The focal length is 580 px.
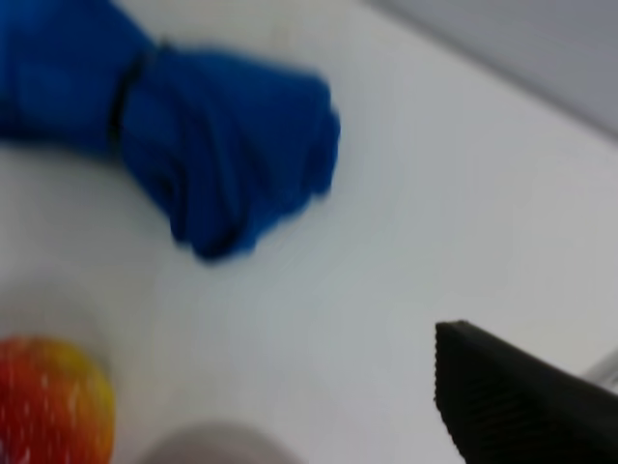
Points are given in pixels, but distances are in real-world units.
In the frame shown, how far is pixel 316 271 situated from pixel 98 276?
102mm

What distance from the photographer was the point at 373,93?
0.280m

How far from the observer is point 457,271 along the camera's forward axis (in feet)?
0.861

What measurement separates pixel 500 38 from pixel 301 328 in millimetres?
164

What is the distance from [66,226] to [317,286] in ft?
0.405

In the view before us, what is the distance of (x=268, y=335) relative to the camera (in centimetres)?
26.4

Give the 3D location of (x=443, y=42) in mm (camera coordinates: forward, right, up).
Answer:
(280, 65, 93)

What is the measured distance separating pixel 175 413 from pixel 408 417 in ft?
0.338

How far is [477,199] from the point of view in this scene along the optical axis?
10.51 inches

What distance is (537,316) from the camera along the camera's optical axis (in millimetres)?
257

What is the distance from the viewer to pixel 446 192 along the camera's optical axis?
269 millimetres

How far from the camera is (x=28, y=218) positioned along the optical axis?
281 millimetres

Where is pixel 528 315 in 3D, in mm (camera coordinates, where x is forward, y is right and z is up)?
(257, 97, -35)

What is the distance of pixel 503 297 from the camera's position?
0.259m

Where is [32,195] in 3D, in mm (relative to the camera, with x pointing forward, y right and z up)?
(283, -132, 19)

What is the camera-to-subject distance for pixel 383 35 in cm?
28.5

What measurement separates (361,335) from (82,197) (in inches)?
5.83

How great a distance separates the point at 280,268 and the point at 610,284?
14.5cm
